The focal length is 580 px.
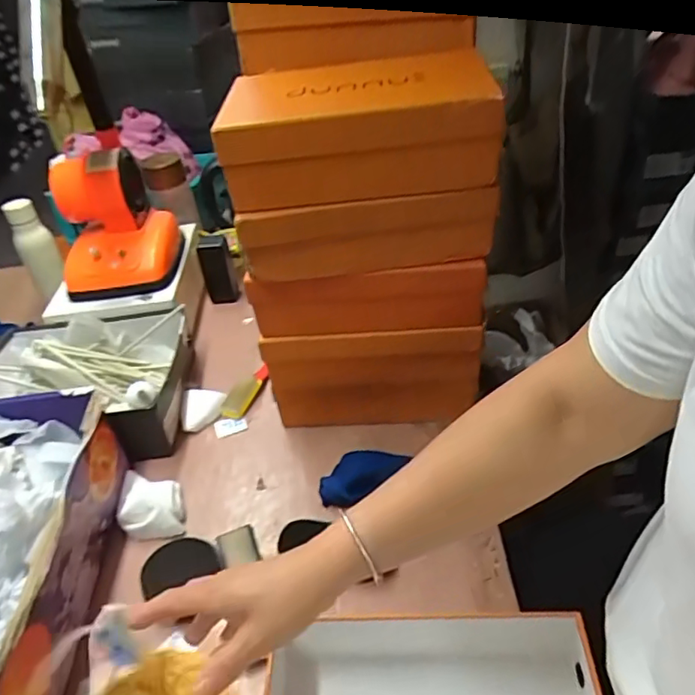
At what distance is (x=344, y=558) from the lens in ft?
1.335

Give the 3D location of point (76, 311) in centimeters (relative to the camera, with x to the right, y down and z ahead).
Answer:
(-45.2, -5.9, 96.0)

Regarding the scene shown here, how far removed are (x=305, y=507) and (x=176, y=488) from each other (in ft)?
0.573

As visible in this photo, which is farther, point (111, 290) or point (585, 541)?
point (111, 290)

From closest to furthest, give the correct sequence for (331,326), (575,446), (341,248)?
(575,446) < (341,248) < (331,326)

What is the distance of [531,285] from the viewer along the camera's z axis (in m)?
1.537

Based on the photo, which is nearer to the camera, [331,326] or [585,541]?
[585,541]

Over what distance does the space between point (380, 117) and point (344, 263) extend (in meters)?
0.171

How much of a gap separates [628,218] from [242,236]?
0.990 metres

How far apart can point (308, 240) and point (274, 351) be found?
6.52 inches

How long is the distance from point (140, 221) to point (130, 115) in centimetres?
31.8

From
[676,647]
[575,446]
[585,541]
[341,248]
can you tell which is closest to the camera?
[676,647]

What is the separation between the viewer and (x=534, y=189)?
1.306 m

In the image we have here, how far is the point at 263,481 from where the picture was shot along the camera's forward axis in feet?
2.583

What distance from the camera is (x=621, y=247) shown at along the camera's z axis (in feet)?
4.310

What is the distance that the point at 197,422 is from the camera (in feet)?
2.859

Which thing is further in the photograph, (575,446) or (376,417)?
(376,417)

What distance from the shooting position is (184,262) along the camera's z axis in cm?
109.8

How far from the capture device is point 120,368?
3.034ft

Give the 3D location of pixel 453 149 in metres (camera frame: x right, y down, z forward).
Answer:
(0.109, -0.203, 0.591)

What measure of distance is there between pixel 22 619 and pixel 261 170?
478 mm

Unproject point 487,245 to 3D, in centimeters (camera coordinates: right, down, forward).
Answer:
(15.9, -11.6, 65.6)

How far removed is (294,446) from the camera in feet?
2.712
